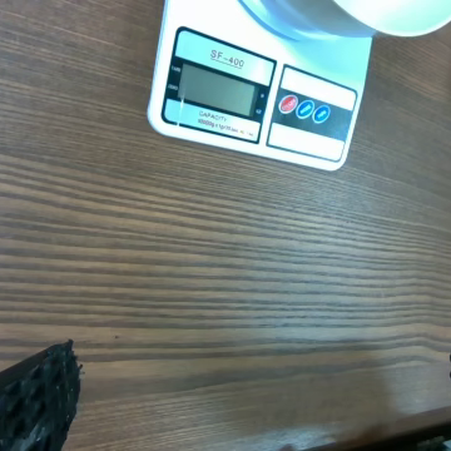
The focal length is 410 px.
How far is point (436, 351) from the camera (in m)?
0.446
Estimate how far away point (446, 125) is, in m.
0.395
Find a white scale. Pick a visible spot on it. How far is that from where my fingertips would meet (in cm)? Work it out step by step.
Where the fingertips would meet: at (272, 370), depth ≈ 9.5 cm
White scale: at (257, 89), depth ≈ 26.4 cm
Ahead = object depth − fingertip depth = 26.4 − 9.5 = 16.9 cm
Right of the fingertips ≈ -1.1 cm
Down from the fingertips ≈ -12.3 cm
Straight-line distance = √(ahead² + right² + down²) = √(16.9² + (-1.1)² + (-12.3)²) = 20.9 cm
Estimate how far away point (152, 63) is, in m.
0.248
